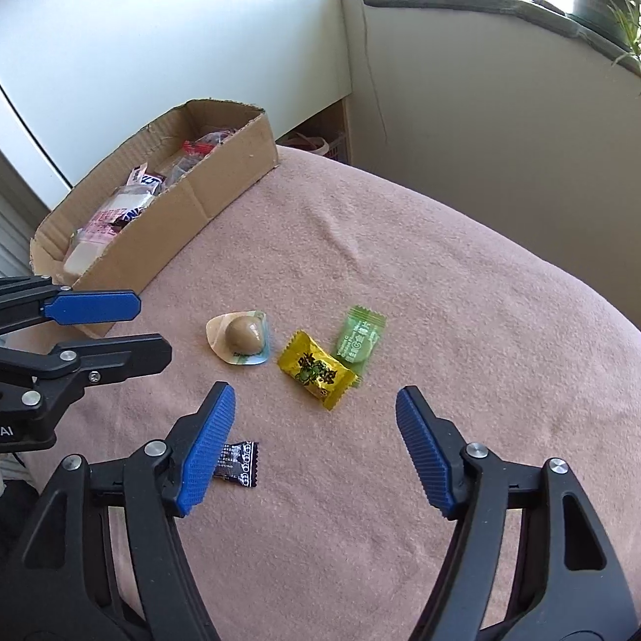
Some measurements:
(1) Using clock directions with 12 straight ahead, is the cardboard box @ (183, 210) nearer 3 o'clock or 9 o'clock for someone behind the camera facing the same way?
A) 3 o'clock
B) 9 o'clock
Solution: B)
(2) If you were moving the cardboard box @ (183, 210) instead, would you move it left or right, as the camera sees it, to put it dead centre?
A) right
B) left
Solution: A)
